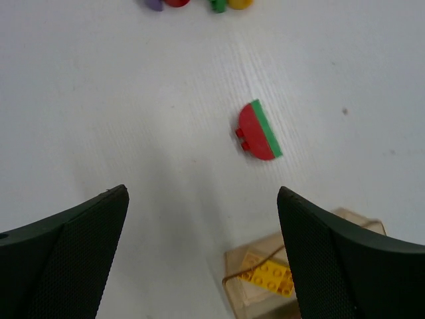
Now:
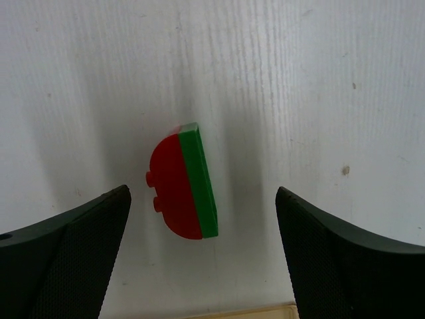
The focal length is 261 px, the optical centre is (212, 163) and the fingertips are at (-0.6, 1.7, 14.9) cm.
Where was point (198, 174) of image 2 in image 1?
[265, 122]
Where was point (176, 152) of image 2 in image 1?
[251, 113]
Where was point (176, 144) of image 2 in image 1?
[251, 108]
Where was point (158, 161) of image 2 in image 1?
[242, 121]
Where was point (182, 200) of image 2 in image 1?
[259, 139]
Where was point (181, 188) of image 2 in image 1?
[257, 132]
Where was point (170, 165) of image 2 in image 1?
[250, 121]
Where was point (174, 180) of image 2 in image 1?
[253, 129]
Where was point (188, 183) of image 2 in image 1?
[260, 129]
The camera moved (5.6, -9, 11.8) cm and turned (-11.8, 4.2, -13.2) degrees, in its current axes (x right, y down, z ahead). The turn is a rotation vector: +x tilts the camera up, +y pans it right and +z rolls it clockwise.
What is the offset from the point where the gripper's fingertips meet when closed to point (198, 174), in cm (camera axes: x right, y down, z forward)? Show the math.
Match in image 1: (265, 122)
Lens distortion: small
Corrected for the turn = (265, 122) rotated by (11.8, -4.2, 13.2) degrees = (262, 78)
Shift in y = 78 - 174 = -96 px
Pixels from centre = 78 - 163 = -85 px
Depth = (focal length * move down - pixels from centre * move ahead) / shift = (261 * (-9) - (-85) * 11.8) / (-96) = (-2349 - (-1003)) / (-96) = -1346 / (-96) = 14.0 cm
Right of the camera = (x - centre x) * depth / focal length = (198 - 212) * 14.0 / 261 = -0.8 cm
Down from the camera = (y - centre y) * depth / focal length = (174 - 163) * 14.0 / 261 = 0.6 cm
From the fingertips = (right, down, depth) - fingertips = (-0.8, 0.6, 14.0) - (-0.6, 1.7, 14.9) = (-0.2, -1.1, -0.9) cm
Would the fingertips close on that exact spot? maybe
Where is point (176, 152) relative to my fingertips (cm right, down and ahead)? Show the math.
Match in image 1: (251, 113)
Lens distortion: small
Corrected for the turn = (251, 113) rotated by (11.8, -4.2, 13.2) degrees = (251, 64)
Shift in y = 64 - 152 = -88 px
Pixels from centre = 64 - 163 = -99 px
Depth = (focal length * move down - pixels from centre * move ahead) / shift = (261 * (-9) - (-99) * 11.8) / (-88) = (-2349 - (-1168.2)) / (-88) = -1180.8 / (-88) = 13.4 cm
Right of the camera = (x - centre x) * depth / focal length = (176 - 212) * 13.4 / 261 = -1.8 cm
Down from the camera = (y - centre y) * depth / focal length = (152 - 163) * 13.4 / 261 = -0.6 cm
From the fingertips = (right, down, depth) - fingertips = (-1.8, -0.6, 13.4) - (-0.6, 1.7, 14.9) = (-1.2, -2.3, -1.5) cm
Would the fingertips close on that exact spot? no
